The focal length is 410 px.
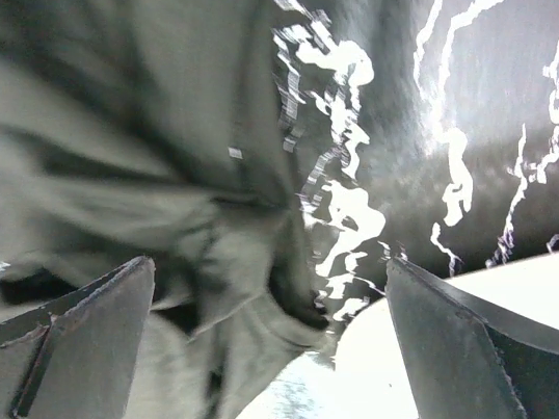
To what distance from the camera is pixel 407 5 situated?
16.5 centimetres

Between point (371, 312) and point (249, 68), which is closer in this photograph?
point (249, 68)

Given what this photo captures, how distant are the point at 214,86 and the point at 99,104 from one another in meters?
0.05

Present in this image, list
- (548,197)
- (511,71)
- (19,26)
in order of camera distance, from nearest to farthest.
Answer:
(19,26) → (511,71) → (548,197)

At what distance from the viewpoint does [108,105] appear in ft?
0.57

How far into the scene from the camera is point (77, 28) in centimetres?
15.7

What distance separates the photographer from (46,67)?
165mm

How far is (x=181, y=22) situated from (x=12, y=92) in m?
0.08

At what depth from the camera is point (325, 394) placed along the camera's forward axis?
0.947 feet

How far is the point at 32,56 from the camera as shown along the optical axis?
16.2 centimetres

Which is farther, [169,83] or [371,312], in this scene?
[371,312]

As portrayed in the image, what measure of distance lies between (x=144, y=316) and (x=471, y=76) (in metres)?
0.17

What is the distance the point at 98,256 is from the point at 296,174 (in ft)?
0.37

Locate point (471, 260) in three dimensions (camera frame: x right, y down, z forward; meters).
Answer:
(0.109, 0.029, 0.233)

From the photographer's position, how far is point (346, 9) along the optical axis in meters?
0.17

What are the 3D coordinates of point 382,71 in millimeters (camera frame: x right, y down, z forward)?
(45, -60, 178)

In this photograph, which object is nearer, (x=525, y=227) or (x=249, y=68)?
(x=249, y=68)

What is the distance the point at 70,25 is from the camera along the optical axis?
0.16 m

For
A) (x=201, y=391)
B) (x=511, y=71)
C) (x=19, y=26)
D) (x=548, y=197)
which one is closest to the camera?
(x=19, y=26)

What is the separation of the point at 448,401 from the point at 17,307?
23.2 cm

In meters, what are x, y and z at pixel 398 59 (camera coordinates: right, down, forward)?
(0.051, -0.064, 0.176)

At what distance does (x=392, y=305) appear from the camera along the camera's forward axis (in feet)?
0.47

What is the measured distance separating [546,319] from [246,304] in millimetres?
151
